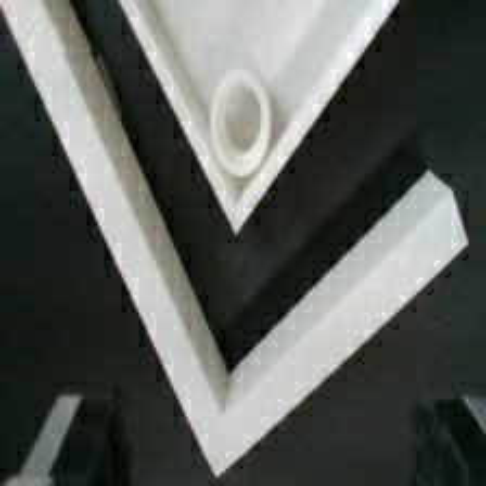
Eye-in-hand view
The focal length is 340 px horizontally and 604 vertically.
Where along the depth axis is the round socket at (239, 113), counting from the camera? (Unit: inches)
It's 8.3 inches away.

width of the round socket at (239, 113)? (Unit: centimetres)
Around 3.2 centimetres, I'd say.

